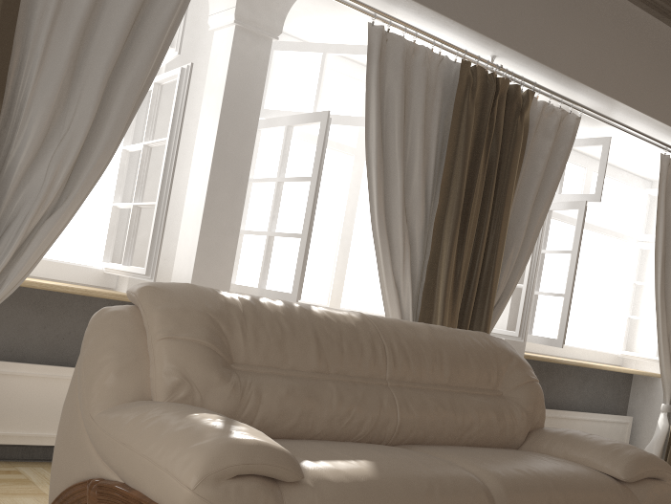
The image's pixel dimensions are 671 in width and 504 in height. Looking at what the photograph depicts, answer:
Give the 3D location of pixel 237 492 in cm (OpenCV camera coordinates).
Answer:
(-23, 57, 201)

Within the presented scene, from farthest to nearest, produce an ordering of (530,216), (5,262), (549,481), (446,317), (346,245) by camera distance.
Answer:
(346,245) → (530,216) → (446,317) → (5,262) → (549,481)

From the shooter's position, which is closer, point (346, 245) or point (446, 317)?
point (446, 317)

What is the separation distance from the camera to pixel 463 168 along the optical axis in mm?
4137

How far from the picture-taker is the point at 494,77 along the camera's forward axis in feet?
13.9

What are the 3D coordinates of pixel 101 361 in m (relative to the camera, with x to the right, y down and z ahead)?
(-0.71, 0.33, 2.59)

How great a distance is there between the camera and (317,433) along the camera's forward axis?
9.15 feet

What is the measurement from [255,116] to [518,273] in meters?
1.66

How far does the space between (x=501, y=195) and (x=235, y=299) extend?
1.99 meters

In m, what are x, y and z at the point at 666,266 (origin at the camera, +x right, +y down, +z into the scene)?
(2.17, 0.09, 5.47)

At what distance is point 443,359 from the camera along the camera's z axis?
10.7 ft

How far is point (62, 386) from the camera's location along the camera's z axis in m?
3.78

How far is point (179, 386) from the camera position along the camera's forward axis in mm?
2521

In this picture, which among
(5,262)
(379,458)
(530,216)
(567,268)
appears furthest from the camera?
(567,268)

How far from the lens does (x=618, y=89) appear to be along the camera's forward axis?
473 centimetres

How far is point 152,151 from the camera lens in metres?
4.09

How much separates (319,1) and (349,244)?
1.45m

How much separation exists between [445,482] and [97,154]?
175cm

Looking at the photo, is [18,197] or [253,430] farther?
[18,197]

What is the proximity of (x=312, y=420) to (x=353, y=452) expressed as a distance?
0.91 feet

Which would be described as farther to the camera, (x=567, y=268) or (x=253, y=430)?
(x=567, y=268)

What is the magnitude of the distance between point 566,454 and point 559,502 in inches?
20.7

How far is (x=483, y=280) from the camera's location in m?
4.34
